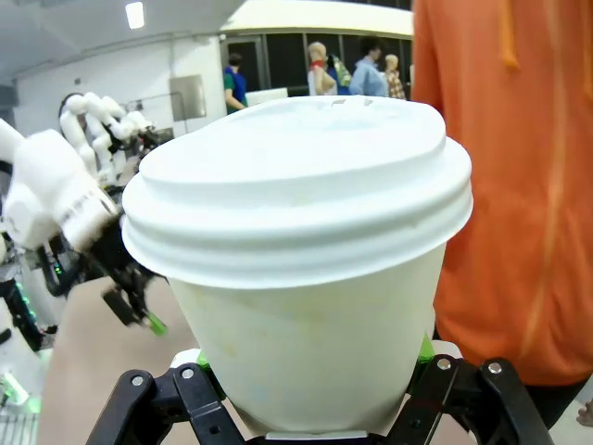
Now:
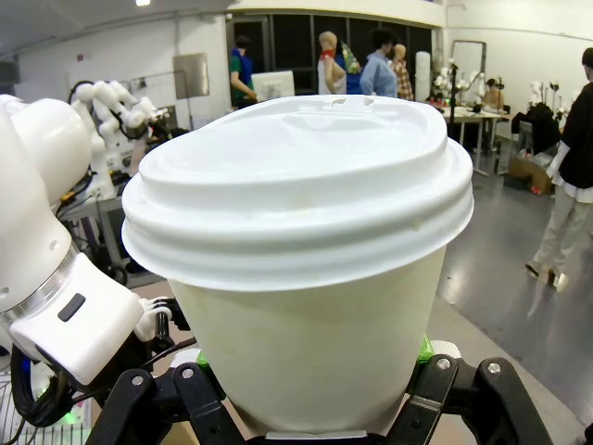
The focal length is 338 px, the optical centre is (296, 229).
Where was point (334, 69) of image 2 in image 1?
[324, 78]
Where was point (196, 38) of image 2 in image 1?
[191, 60]
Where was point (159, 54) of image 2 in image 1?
[155, 76]
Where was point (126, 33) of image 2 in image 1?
[122, 57]
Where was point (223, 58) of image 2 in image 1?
[218, 79]
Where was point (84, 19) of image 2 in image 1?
[80, 43]
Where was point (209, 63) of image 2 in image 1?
[205, 84]
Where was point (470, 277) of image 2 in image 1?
hidden
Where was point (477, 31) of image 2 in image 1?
hidden
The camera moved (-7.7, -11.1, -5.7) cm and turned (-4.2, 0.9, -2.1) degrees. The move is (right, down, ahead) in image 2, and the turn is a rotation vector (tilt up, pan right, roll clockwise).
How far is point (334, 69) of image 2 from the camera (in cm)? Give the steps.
Same point in image 1: (324, 78)
Lens distortion: too large to triangulate
Estimated depth ≈ 283.3 cm
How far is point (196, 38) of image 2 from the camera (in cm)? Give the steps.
Same point in image 1: (191, 60)
Lens distortion: too large to triangulate
Estimated depth ≈ 530.5 cm
